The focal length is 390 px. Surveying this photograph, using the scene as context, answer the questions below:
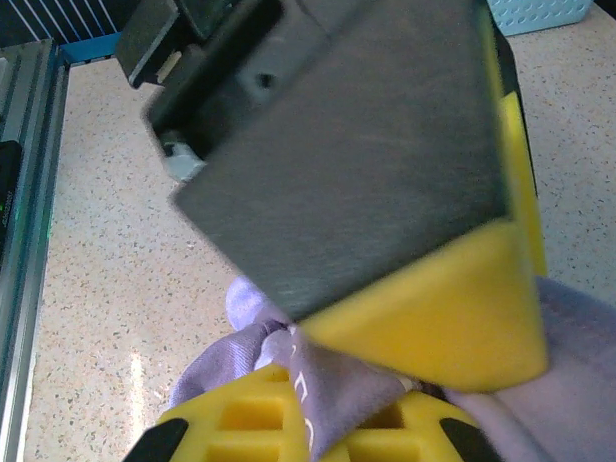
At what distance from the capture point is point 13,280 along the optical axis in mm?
364

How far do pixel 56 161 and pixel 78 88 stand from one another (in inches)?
5.01

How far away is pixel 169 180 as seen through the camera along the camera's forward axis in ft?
1.35

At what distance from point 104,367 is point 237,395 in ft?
0.97

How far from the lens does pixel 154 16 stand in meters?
0.08

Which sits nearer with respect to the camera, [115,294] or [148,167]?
[115,294]

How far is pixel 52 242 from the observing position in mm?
382

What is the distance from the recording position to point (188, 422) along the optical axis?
0.06 metres

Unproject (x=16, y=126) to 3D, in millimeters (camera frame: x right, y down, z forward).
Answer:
(-360, -129, 477)

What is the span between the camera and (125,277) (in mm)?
355

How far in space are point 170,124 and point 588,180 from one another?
41.5 cm

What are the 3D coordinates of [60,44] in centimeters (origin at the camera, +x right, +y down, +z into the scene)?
(-37.3, -28.1, 58.2)

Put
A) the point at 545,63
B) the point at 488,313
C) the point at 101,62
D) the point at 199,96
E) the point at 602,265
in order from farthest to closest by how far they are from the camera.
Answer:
the point at 101,62, the point at 545,63, the point at 602,265, the point at 199,96, the point at 488,313

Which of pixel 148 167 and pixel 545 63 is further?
pixel 545 63

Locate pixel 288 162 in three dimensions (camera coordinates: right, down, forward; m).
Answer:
(-0.003, -0.010, 0.055)

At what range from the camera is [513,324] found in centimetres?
5.6

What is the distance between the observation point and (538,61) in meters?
0.46

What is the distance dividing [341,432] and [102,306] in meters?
0.34

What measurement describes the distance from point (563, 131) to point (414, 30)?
1.460 feet

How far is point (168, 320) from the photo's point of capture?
1.084 feet

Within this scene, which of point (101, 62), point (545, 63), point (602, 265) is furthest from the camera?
point (101, 62)

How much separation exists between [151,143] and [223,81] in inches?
15.98
